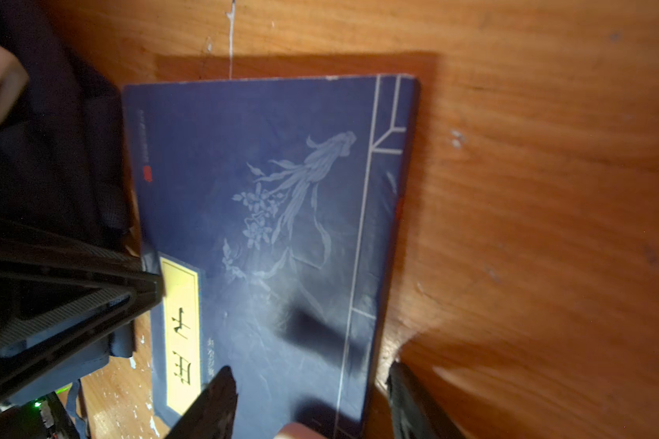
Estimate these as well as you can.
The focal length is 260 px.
Query: The yellow label at column 182, row 280: still ahead of the fingertips after they advance 100 millimeters in the direction they face? (Y/N)
Result: N.
Query: am I lined up on the dark blue booklet at column 268, row 165 to within 50 millimeters
(Y/N)
Result: N.
Query: Lining up with the yellow label at column 182, row 280 — what's the left/right and up/down move for the gripper, in millimeters? Just the number. Positive means right and up.
Result: (-65, 4)
Query: gripper pushed 77 millimeters where it points... still short of the dark blue booklet at column 268, row 165? (Y/N)
Result: N.
